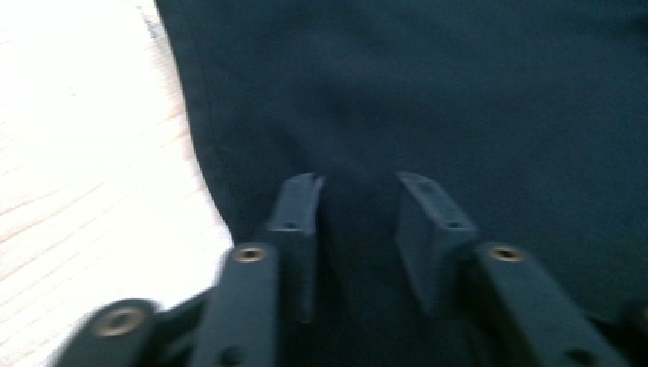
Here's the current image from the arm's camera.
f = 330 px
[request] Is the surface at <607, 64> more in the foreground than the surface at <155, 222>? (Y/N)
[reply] N
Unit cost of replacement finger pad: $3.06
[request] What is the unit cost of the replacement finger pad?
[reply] $3.06 each
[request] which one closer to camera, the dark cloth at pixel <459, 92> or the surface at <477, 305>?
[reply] surface at <477, 305>
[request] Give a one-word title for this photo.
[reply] Fabric
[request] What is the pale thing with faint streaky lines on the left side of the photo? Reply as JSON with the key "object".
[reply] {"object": "light surface with a wood-like grain"}
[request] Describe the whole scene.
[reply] A robot gripper with two dark grey fingers points at a dark navy or black cloth. The cloth covers most of the view and lies on a pale, brightly lit surface with faint grain lines, which shows on the left.
